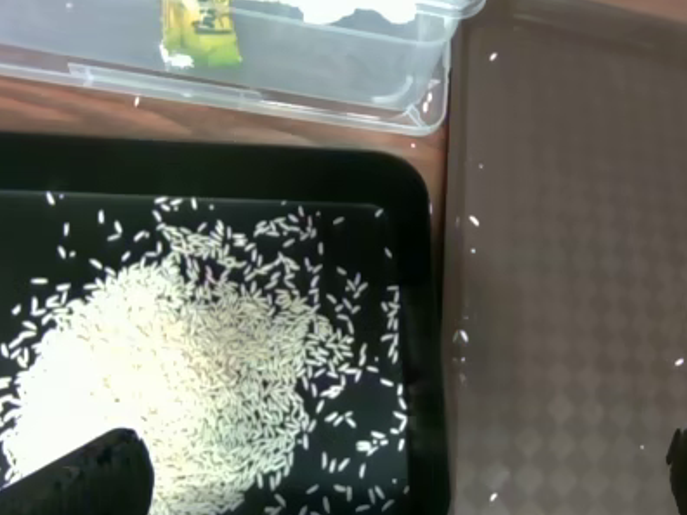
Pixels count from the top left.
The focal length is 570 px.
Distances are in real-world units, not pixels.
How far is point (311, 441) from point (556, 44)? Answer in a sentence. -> The distance separating point (311, 441) and point (556, 44) is roughly 12.2 inches.
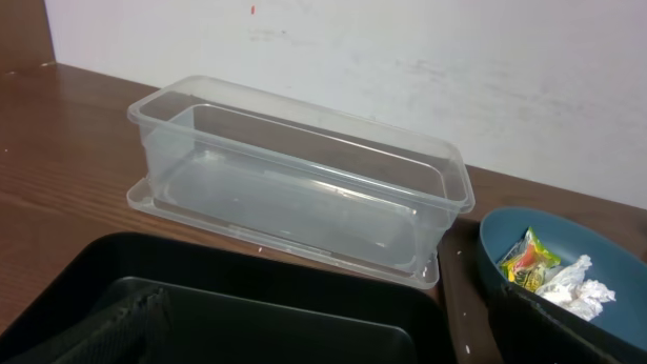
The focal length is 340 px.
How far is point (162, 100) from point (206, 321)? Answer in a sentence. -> The distance separating point (162, 100) and point (206, 321) is roughly 8.8 inches.
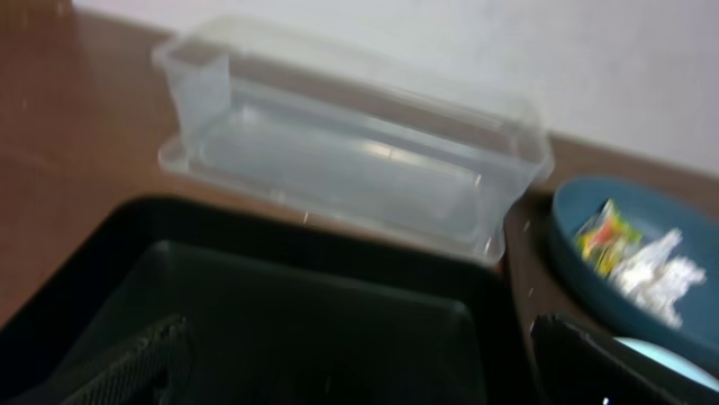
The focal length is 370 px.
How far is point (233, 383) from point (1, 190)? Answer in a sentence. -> The distance separating point (233, 383) and point (1, 190) is roughly 9.6 inches.
